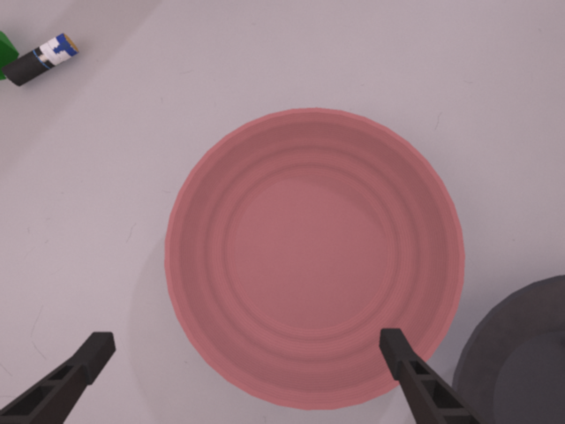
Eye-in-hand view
Prompt: From the camera, how far is the battery seen at (40, 60), in cm? Round it. Spell it out.
Response: twenty-two centimetres

Prompt: Depth estimate for the spot at (319, 192), please. Report lengths in cm. Round it. Spell it out.
Response: twenty-one centimetres

Prompt: Is the plate seen at (312, 256) more distant from the camera than 42 centimetres?
Response: no

Prompt: i need the depth for the spot at (281, 44)
Report lengths in cm. Round it. Spell it out.
Response: twenty-three centimetres

